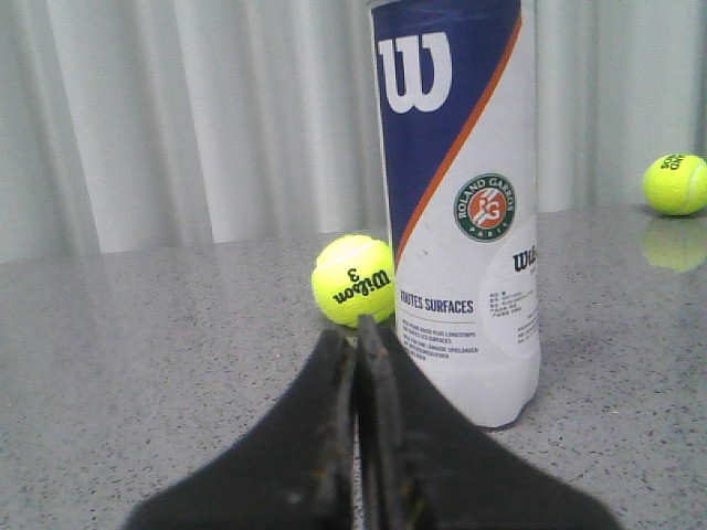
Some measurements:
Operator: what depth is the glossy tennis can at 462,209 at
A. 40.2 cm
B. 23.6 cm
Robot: B.
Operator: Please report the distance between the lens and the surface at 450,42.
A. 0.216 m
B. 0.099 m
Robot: A.
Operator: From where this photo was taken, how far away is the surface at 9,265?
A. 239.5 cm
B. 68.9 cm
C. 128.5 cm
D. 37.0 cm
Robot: B.
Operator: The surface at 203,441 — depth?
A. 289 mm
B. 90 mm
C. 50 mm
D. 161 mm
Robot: A.
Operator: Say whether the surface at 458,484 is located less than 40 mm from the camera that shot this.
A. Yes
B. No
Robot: B.
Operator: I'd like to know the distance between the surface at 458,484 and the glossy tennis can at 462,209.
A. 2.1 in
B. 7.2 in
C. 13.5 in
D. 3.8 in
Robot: B.
